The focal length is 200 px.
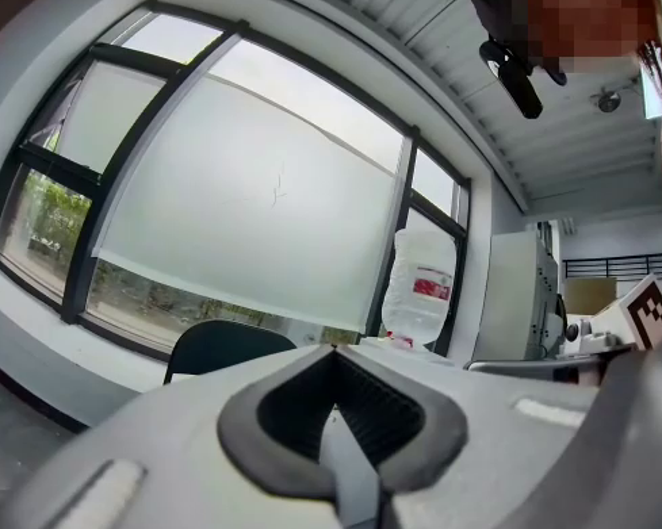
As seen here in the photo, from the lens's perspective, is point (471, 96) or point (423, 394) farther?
point (471, 96)

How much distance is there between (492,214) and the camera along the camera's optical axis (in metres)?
1.58

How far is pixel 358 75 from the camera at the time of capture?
1148 millimetres

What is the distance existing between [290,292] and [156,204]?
84.4cm

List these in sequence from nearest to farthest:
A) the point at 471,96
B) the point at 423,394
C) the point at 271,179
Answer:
the point at 423,394, the point at 271,179, the point at 471,96

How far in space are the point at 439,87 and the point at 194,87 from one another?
5.664ft

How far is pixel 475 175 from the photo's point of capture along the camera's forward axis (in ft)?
5.80

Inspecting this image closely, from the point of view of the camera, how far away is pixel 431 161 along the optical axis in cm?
172.0

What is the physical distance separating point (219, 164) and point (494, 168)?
2497 millimetres

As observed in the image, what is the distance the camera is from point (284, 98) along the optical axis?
1075mm

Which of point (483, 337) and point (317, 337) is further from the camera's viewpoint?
point (483, 337)

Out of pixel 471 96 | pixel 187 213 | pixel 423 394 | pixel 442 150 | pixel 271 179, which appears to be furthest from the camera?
pixel 442 150

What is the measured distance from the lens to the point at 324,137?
47.08 inches

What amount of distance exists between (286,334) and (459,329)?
147.0 cm

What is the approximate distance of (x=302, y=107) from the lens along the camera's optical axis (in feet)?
3.71

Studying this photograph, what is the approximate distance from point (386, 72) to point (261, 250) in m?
1.50

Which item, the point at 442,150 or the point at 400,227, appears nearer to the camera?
the point at 400,227

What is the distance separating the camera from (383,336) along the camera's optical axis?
1347mm

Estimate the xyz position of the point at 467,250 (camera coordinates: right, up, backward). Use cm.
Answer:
(130.4, 11.0, -173.0)

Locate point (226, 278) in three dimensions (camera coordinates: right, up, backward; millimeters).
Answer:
(-529, -75, -978)

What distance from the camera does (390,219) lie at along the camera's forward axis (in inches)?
55.49

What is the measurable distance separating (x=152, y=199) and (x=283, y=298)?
0.86 meters

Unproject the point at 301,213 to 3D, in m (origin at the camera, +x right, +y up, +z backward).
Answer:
(-0.173, 0.296, -1.144)
